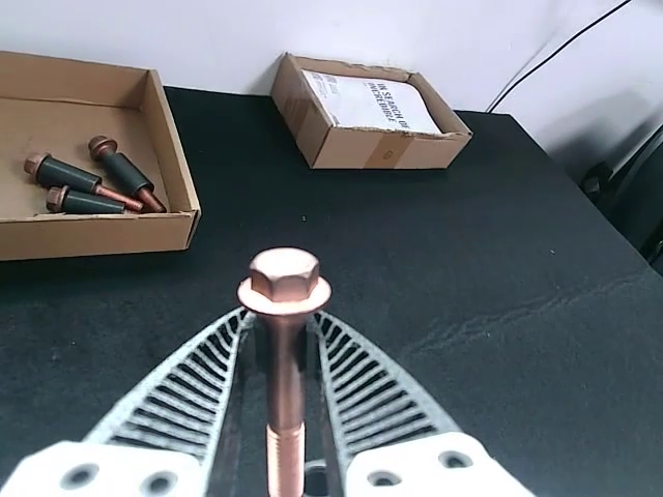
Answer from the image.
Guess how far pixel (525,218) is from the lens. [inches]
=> 22.2 inches
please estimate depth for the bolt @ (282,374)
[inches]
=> 4.9 inches
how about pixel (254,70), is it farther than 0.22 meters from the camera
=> yes
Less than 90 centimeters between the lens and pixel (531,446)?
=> yes
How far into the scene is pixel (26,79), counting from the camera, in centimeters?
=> 34.2 centimeters
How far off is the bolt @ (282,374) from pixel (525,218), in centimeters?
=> 50.6 centimeters
